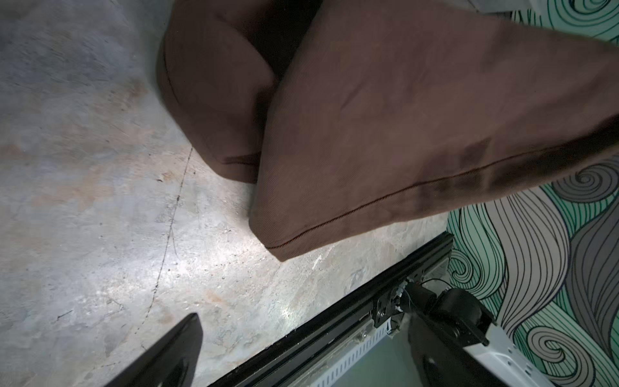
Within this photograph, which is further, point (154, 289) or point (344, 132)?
point (154, 289)

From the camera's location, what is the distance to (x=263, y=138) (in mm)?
163

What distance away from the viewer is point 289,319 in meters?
0.297

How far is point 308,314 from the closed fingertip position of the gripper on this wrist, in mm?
249

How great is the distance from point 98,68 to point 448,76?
229 mm

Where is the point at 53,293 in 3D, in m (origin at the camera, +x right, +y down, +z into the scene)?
(-0.176, 0.062, 0.151)

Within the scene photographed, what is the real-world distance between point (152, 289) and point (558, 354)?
88.4 centimetres

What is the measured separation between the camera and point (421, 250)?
0.564 meters

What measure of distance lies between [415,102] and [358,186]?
7.5cm

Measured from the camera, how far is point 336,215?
213 mm

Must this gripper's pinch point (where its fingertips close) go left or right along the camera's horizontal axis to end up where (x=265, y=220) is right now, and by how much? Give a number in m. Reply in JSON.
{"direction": "left", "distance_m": 0.036}

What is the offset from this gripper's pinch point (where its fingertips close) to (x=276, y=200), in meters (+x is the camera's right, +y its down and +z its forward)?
(-0.024, -0.049, 0.095)

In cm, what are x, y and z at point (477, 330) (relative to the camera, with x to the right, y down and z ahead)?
(28.1, 20.0, 35.3)

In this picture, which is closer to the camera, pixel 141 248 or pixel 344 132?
pixel 344 132

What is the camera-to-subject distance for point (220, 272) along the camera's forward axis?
225 millimetres

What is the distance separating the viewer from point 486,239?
2.016ft

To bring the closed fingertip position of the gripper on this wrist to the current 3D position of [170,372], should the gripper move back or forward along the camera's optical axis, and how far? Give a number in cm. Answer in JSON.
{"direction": "back", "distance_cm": 2.2}

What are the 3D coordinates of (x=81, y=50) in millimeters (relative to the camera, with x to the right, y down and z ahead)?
(-145, -90, 141)

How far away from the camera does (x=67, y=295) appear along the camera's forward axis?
0.512 ft

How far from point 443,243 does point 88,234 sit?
0.732 meters

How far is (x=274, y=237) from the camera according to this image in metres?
0.214

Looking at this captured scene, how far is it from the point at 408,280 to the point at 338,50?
0.482 metres

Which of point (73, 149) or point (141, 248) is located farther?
point (141, 248)

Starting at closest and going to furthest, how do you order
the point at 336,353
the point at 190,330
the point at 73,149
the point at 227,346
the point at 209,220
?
the point at 190,330 → the point at 73,149 → the point at 209,220 → the point at 227,346 → the point at 336,353

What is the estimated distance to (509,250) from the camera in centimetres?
57.9

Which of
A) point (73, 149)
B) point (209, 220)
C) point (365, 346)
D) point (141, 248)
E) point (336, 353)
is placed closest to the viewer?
point (73, 149)

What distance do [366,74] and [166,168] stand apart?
16.7cm
